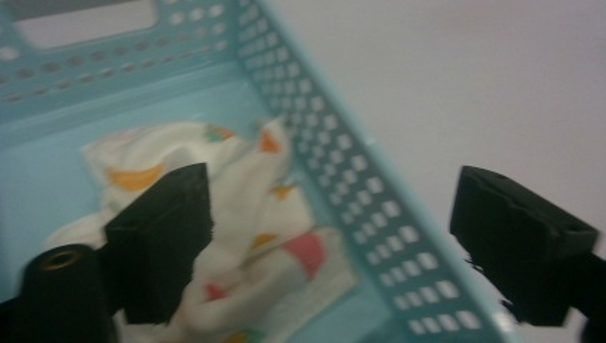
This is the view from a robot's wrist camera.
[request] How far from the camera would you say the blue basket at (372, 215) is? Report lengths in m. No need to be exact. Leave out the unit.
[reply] 0.18
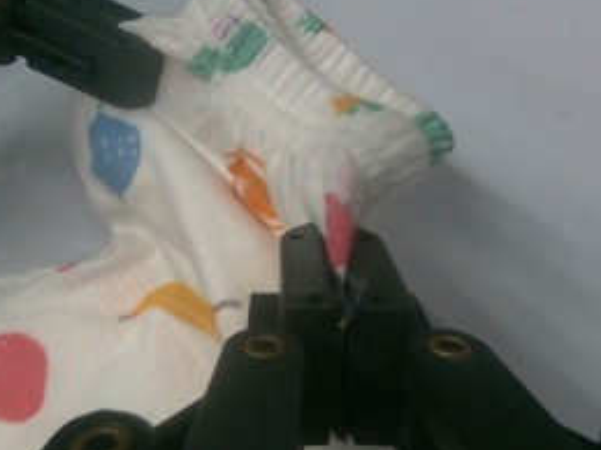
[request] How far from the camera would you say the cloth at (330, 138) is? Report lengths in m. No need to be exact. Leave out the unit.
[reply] 0.11
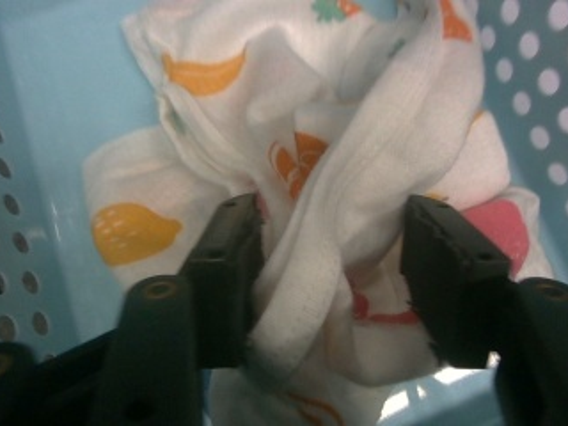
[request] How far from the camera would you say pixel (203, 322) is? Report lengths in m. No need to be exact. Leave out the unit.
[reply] 0.08
